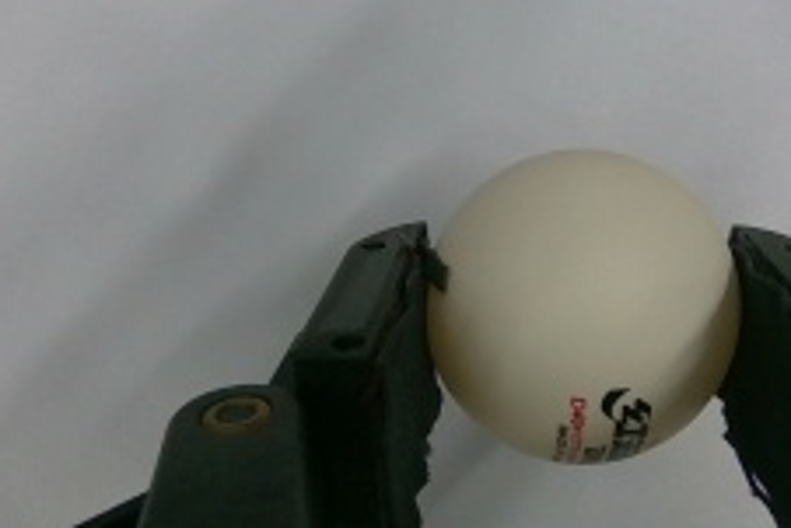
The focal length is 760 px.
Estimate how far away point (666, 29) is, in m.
0.156
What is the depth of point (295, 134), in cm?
15.3
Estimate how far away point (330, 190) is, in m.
0.153
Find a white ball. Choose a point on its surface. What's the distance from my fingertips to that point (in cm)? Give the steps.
Where the fingertips would meet: at (572, 313), depth ≈ 11.4 cm
White ball: at (582, 323), depth ≈ 7.4 cm
Ahead = object depth - fingertip depth = 7.4 - 11.4 = -4.0 cm
Right of the fingertips ≈ -0.2 cm
Down from the fingertips ≈ -0.2 cm
Total distance = √(ahead² + right² + down²) = √((-4.0)² + (-0.2)² + (-0.2)²) = 4.0 cm
